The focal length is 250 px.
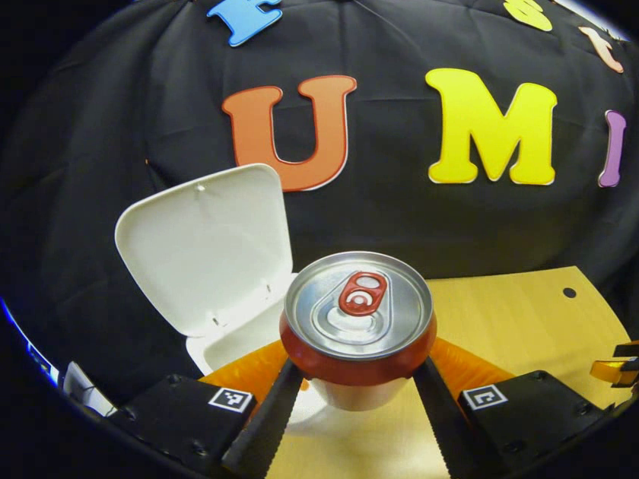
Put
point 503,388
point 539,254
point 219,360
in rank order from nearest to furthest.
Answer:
point 503,388, point 219,360, point 539,254

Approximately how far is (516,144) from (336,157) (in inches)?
15.46

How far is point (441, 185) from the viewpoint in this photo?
1.451ft

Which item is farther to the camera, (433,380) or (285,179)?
(285,179)

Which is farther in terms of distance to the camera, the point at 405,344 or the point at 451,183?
the point at 451,183

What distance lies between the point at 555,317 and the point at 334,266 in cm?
66.2

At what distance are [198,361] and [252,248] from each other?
0.161 m

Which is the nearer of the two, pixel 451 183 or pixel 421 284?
pixel 421 284

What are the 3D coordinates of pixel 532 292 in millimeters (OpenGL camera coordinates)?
(576, -173, -463)

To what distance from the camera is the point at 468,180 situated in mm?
419

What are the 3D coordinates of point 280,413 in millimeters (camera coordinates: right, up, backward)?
(-21, -83, -77)

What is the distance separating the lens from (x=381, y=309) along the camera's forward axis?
9.2 centimetres

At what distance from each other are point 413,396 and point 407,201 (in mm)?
452

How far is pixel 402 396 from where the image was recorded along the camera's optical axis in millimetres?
349

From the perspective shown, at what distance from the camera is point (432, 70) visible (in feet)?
1.077

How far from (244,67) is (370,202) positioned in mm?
465

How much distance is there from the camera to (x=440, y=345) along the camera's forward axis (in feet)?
0.346

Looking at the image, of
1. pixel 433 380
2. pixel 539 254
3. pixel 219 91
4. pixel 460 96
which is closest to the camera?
pixel 433 380

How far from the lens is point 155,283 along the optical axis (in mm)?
195

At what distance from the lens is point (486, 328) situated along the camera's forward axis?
430 millimetres

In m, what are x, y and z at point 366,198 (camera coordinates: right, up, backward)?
(0.096, 0.096, -0.492)

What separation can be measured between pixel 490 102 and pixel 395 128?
22.0cm

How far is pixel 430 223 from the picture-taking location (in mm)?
496
